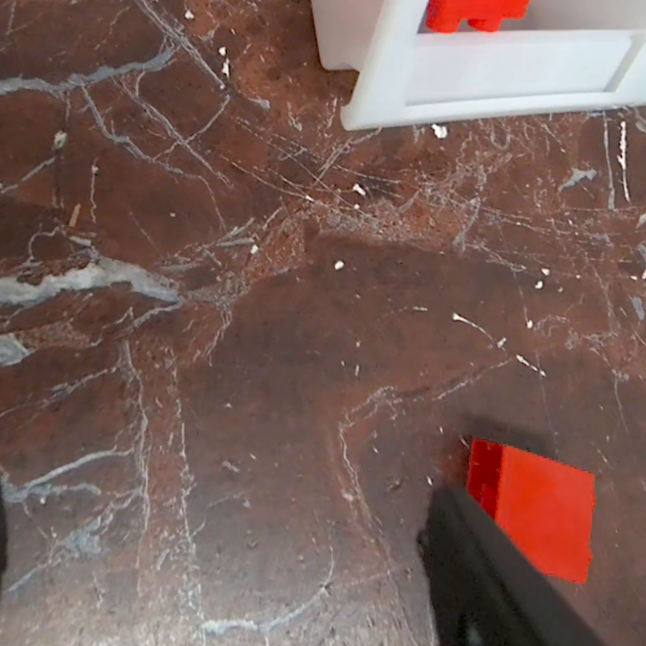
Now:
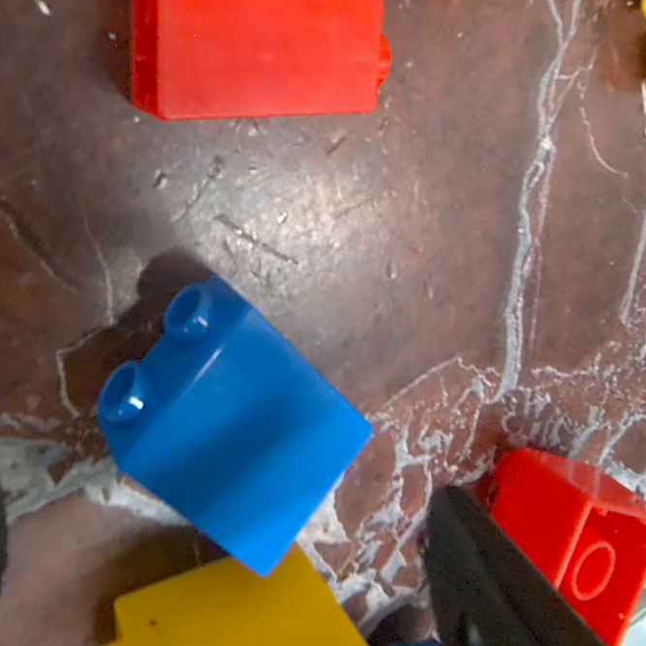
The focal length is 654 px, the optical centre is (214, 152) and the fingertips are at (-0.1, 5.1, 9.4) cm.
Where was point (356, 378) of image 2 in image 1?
out of view
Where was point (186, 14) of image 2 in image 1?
[508, 510]
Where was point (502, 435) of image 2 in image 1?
out of view
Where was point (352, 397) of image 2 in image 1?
out of view
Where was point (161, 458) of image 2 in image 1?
out of view
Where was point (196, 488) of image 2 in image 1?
out of view
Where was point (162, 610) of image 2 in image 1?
out of view
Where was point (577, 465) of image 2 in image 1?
out of view
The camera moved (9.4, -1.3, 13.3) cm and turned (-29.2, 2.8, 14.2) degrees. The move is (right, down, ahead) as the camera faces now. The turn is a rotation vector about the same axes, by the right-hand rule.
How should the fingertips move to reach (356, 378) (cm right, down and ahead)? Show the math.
Match in image 1: out of view, so can't triangulate
Depth ≈ 13.7 cm
Right of the camera ≈ 3.0 cm
Down from the camera ≈ 4.4 cm
From the fingertips = (right, down, depth) − fingertips = (3.0, 4.4, 13.7) − (-0.1, 5.1, 9.4) = (3.1, -0.7, 4.3) cm
Would closing now pinch that exact spot? no
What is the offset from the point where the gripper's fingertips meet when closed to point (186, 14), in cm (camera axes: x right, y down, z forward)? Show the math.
Match in image 1: (508, 510)
Lens distortion: small
With the camera's turn undone = (508, 510) rotated by (29.2, -2.8, -14.2) degrees = (474, 79)
Shift in x = 474 − 186 = 288 px
Pixels from centre = 474 − 214 = 260 px
Depth = (focal length × move right − pixels from centre × move ahead) ÷ shift = (654 × 9.4 − 260 × 13.3) ÷ 288 = (6147.6 − 3458) ÷ 288 = 2689.6 ÷ 288 = 9.3 cm
Right of the camera ≈ -0.4 cm
Down from the camera ≈ -1.8 cm
From the fingertips = (right, down, depth) − fingertips = (-0.4, -1.8, 9.3) − (-0.1, 5.1, 9.4) = (-0.3, -6.9, -0.1) cm
Would closing now pinch that exact spot? no
